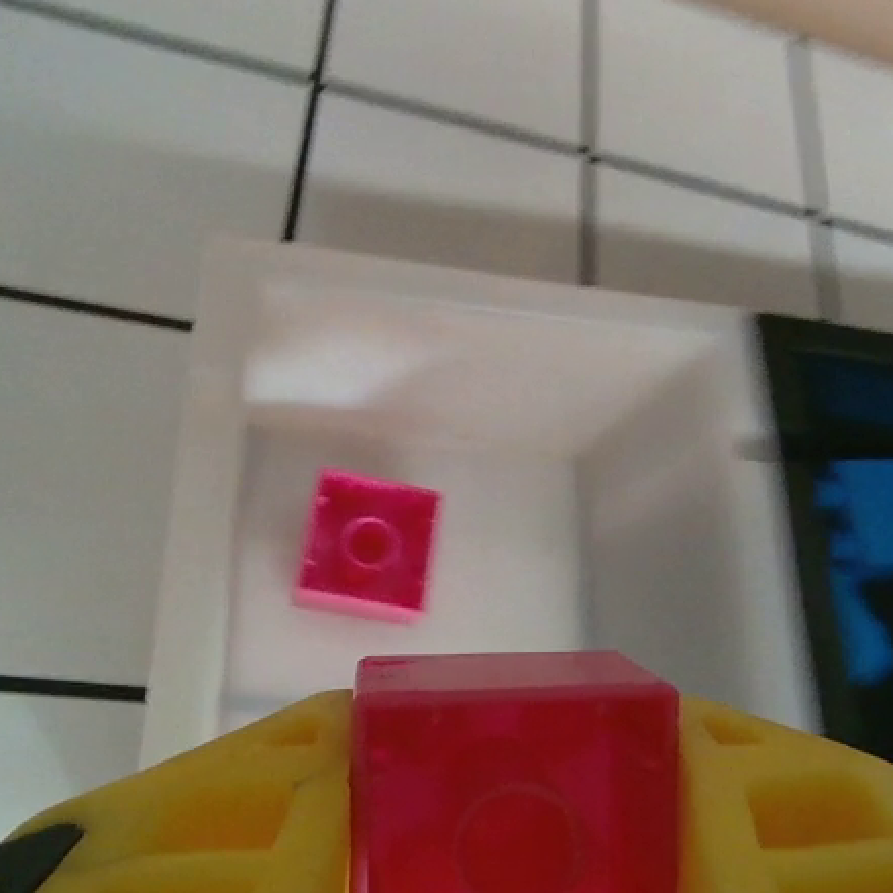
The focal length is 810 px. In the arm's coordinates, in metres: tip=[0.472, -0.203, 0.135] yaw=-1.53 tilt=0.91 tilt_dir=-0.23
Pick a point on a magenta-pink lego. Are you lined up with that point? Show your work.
Magenta-pink lego: at (514, 737)
Where the gripper would land if lowered straight down: (495, 738)
Gap right in the picture ≈ -0.010 m (as if seen from straight overhead; perspective puts the point's pixel right of the landing spot)
Gap up in the picture ≈ -0.002 m
Picture right, in the arm's axes = (cos(yaw), sin(yaw)) = (cos(-1.53), sin(-1.53)) = (0.041, -0.999)
Picture up, in the arm's axes = (-sin(yaw), cos(yaw)) = (0.999, 0.041)
Move = gap right × picture right + gap up × picture up = -0.010 × (0.041, -0.999) + (-0.002) × (0.999, 0.041) = (-0.002, 0.010) m
Goal = tip + move = (0.472, -0.203) + (-0.002, 0.010) = (0.470, -0.193) m
Length of the move = √((-0.002)² + 0.010²) = 0.010 m
Lined up (within 0.02 m)? 0.010 < 0.02, so yes
